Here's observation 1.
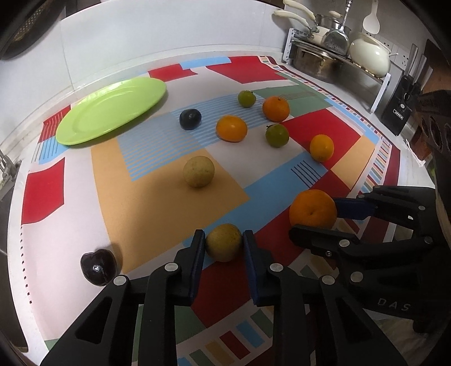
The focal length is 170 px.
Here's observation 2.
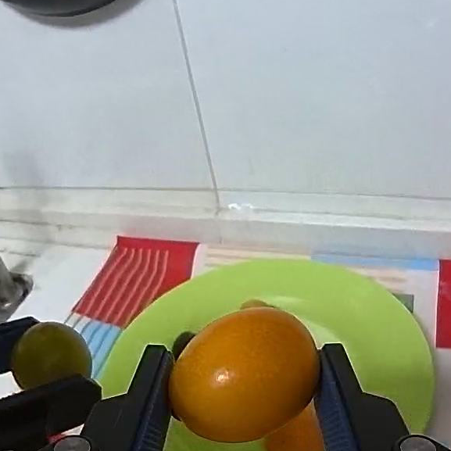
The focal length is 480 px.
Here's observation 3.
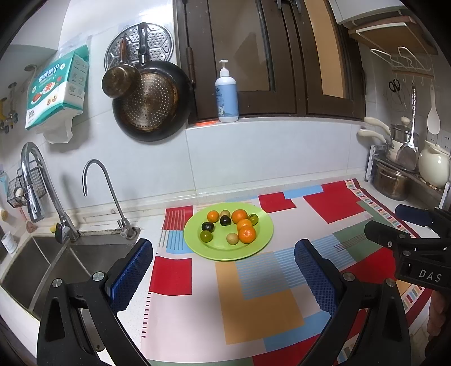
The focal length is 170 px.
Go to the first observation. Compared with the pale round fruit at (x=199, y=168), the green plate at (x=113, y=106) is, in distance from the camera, farther.
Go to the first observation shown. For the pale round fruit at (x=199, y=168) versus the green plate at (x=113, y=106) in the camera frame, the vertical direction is down.
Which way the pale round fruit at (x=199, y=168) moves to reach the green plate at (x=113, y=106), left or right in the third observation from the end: left.
